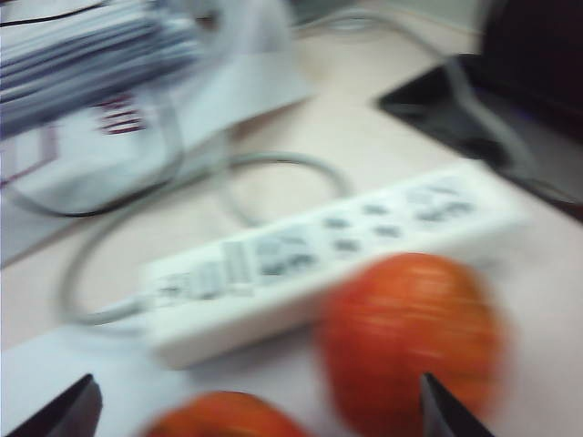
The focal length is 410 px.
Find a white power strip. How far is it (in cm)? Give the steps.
Position in the image: (320, 255)
Endpoints: (145, 323), (508, 192)
Size in pixels = √((508 − 145)² + (323 − 192)²) = 386 px
Actual size ≈ 20.0 cm
Distance = focal length × actual size ÷ size in pixels = 410 × 20.0 ÷ 386 = 21.2 cm
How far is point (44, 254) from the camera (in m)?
0.294
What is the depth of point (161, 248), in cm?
28.2
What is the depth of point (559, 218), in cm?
25.1
